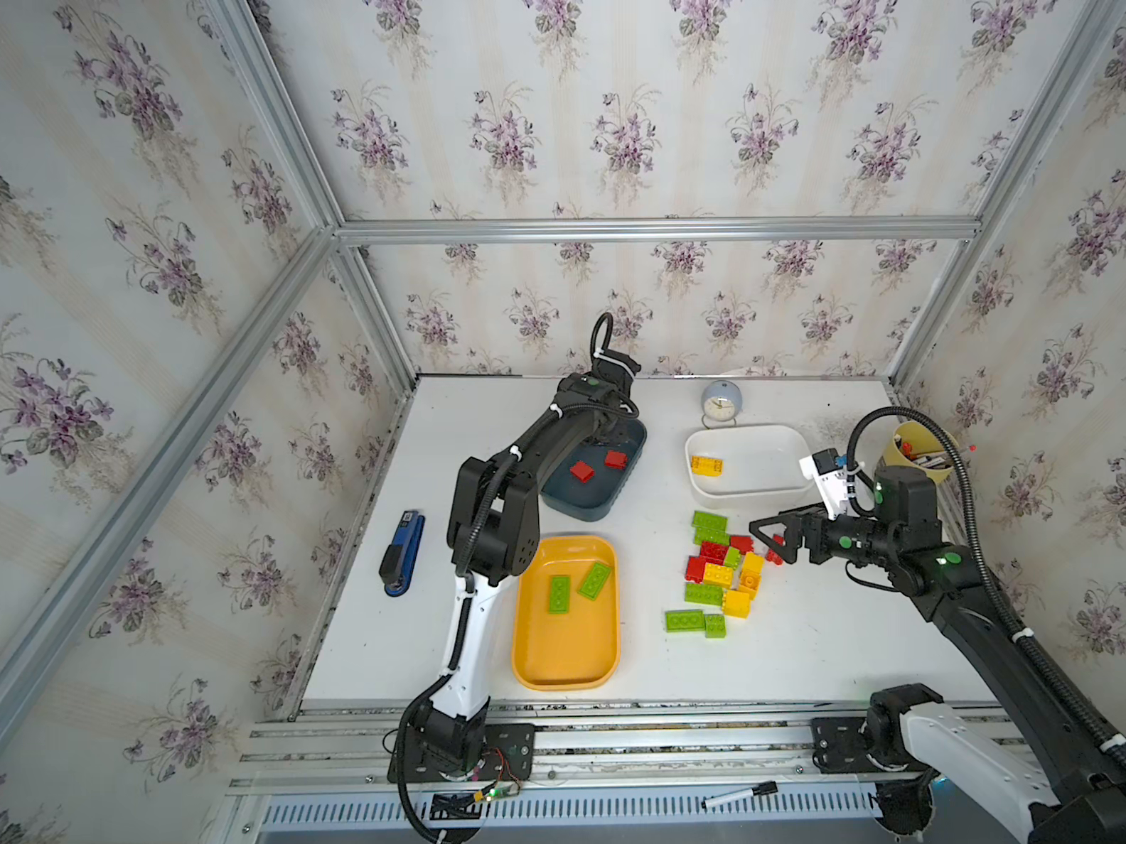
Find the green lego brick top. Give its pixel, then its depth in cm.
(706, 527), 98.0 cm
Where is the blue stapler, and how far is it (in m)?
(397, 567), 0.892 m
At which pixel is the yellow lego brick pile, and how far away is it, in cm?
(736, 603), 86.5 cm
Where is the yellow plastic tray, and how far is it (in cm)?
(567, 592), 91.0 cm
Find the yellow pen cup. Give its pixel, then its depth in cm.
(915, 442), 96.0 cm
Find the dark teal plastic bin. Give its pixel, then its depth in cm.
(593, 482), 105.2 cm
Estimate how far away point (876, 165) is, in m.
0.94
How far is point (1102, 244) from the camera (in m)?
0.77
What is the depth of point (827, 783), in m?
0.73
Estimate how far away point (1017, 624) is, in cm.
50.0
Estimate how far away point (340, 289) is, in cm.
101.2
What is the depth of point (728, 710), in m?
0.80
